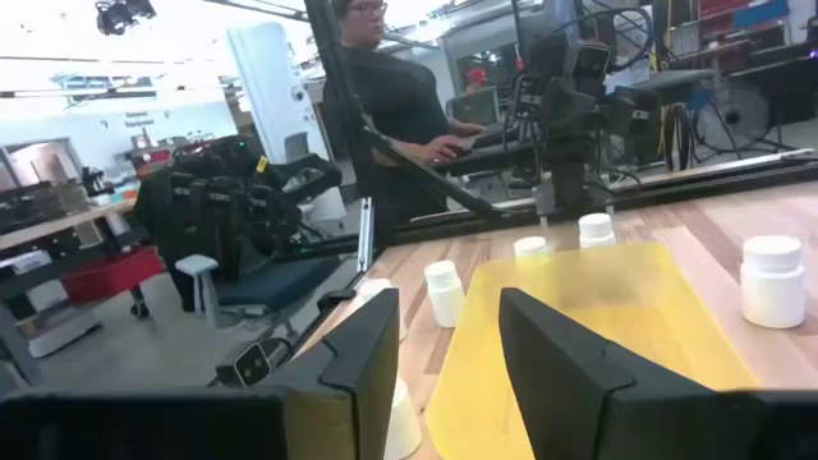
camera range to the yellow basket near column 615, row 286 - 43.8 cm.
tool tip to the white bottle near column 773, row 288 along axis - 20.3 cm.
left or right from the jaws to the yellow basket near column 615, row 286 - Right.
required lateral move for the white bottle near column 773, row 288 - Right.
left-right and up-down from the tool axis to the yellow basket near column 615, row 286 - Right by 20.4 cm, down by 15.1 cm.
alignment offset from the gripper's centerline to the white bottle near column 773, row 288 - Right by 28.3 cm, down by 10.4 cm.
